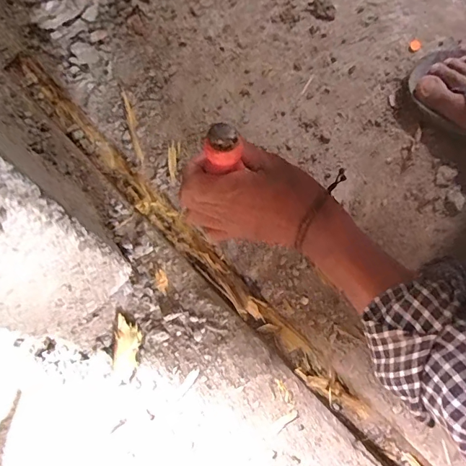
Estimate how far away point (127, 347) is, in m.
0.445
